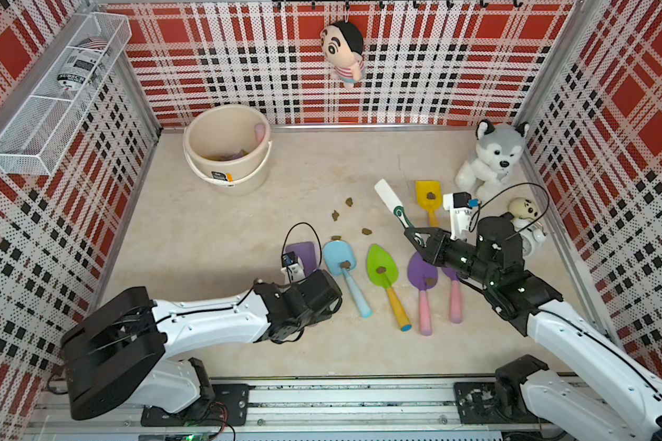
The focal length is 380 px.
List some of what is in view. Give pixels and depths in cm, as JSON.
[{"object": "can on shelf", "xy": [78, 69], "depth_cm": 78.0}, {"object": "green pointed trowel yellow handle", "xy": [381, 264], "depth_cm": 93.8}, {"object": "cartoon boy plush doll", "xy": [342, 43], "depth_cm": 92.0}, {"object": "cream plastic bucket", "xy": [218, 139], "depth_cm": 100.4}]
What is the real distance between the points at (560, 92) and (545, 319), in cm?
76.5
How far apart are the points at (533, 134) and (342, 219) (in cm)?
67.8
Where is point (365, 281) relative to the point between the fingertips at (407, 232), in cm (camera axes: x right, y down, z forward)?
-7.4, 13.7, 12.0
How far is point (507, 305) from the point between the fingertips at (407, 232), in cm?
24.7
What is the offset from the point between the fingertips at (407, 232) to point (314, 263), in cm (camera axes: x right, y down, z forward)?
-19.5, 9.8, 13.5
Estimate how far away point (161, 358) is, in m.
0.44
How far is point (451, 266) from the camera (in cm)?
70.2
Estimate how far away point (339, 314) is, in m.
0.87
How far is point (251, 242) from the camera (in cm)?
98.4
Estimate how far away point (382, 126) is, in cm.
131.2
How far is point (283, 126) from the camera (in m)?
1.31
